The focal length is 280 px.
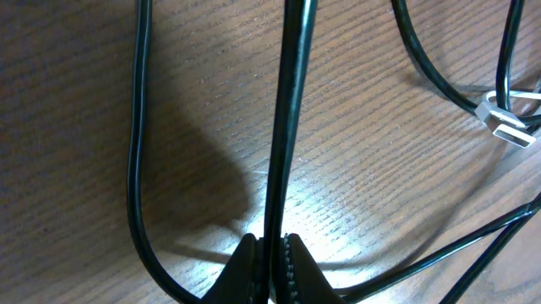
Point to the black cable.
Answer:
[286,127]

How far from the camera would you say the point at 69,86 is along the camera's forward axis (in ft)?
0.296

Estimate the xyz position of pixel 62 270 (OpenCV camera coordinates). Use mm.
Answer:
(-74, 42, 96)

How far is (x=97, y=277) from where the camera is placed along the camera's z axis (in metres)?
0.099

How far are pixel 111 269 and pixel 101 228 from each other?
0.054 ft

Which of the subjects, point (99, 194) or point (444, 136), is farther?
point (444, 136)

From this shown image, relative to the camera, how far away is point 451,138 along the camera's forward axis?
144 millimetres

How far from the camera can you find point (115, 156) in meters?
0.097

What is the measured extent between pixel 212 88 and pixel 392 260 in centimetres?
12.3

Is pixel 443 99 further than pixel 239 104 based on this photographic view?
Yes

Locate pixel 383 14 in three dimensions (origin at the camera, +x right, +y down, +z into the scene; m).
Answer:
(0.050, -0.062, 0.123)

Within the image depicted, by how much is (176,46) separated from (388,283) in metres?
0.148

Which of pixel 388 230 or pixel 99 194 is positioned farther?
pixel 388 230

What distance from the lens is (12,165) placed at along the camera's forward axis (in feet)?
0.288

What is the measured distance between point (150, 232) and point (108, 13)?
78 millimetres

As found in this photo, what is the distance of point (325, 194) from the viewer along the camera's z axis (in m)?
0.125

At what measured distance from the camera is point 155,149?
10.1 cm

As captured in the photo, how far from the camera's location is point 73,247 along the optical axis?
3.78 inches
